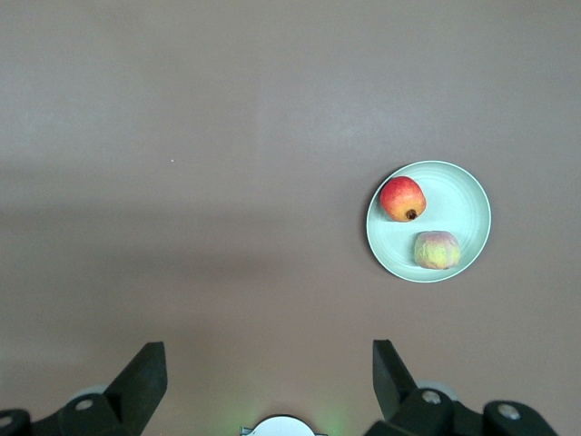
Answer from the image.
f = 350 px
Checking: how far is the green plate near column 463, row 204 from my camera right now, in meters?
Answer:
0.644 meters
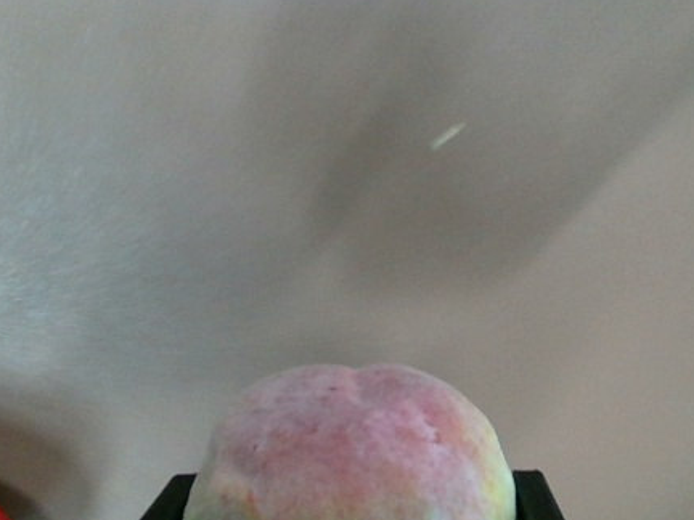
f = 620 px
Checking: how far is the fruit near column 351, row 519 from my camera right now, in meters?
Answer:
0.113 meters
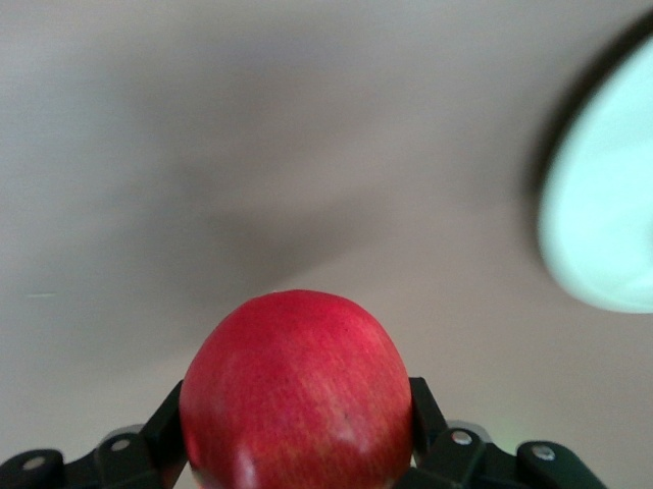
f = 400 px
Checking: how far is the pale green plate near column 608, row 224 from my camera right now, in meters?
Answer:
0.280 meters
